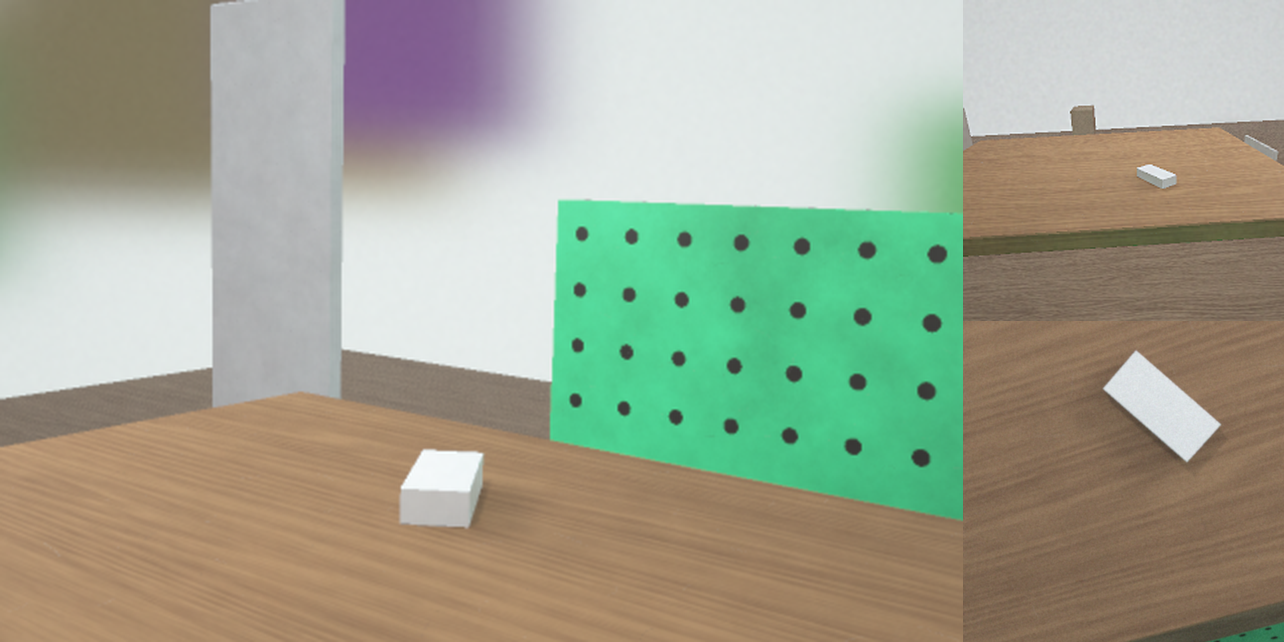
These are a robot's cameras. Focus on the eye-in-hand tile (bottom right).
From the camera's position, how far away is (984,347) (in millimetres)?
417

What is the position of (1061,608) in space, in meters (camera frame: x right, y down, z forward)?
(-0.043, 0.090, 0.433)

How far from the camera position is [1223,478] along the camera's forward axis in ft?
1.387

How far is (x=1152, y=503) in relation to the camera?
42.5 centimetres

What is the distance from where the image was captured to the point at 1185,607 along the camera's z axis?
0.432 meters

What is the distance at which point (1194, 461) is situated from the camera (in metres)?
0.422

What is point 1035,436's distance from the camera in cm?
42.2

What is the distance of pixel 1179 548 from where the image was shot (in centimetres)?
42.8

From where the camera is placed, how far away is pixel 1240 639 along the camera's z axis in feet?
4.380

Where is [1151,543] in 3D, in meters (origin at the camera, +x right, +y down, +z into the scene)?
(0.019, 0.042, 0.428)

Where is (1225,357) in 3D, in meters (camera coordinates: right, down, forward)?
(0.067, -0.082, 0.415)

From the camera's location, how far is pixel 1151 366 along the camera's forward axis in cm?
39.9
